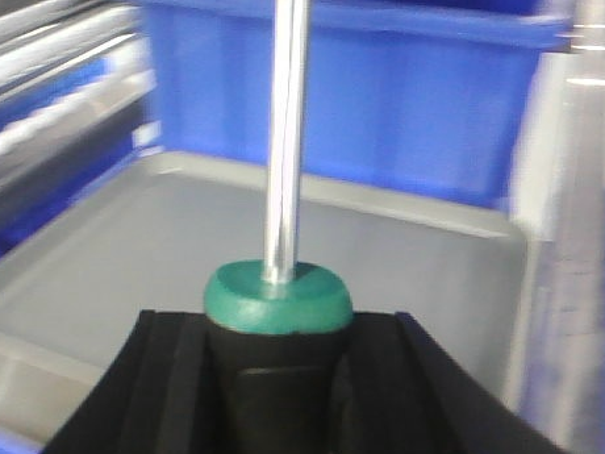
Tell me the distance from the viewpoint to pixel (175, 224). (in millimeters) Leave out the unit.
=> 518
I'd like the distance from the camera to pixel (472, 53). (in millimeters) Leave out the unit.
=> 437
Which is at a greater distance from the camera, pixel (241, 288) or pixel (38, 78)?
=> pixel (38, 78)
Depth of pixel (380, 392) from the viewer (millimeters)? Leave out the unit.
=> 95
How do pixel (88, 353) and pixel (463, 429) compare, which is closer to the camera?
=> pixel (463, 429)
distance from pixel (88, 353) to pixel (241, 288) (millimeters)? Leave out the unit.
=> 329
